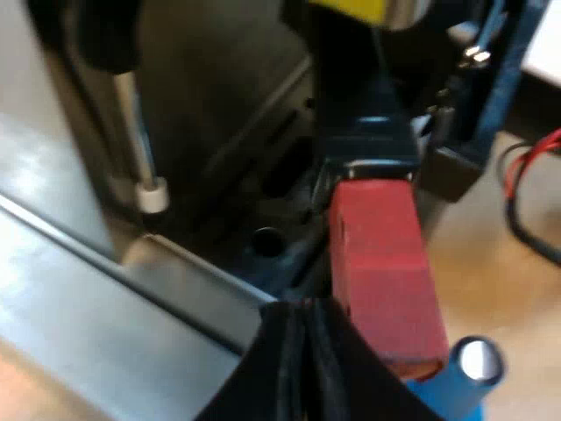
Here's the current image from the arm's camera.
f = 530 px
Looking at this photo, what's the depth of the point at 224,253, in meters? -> 0.273 meters
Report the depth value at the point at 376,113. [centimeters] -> 13.9 centimeters
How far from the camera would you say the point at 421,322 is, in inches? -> 4.3 inches
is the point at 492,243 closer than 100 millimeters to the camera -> no
